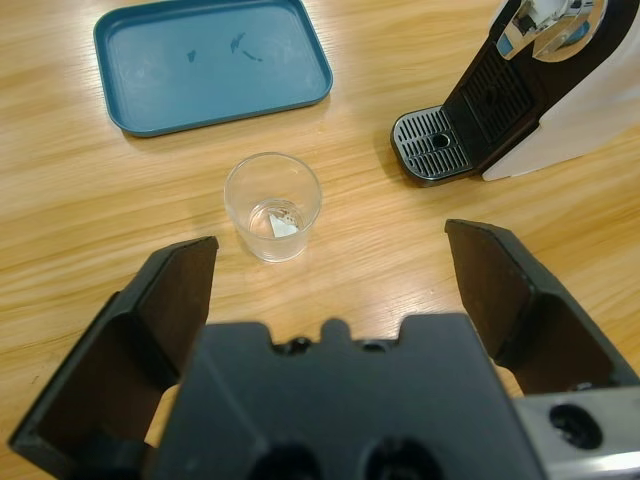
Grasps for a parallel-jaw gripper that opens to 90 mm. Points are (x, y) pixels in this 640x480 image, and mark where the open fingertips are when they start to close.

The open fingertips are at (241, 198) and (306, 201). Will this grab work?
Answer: No

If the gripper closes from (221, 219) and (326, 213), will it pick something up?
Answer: Yes

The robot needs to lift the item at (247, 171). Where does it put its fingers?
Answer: [[218, 208], [326, 201]]

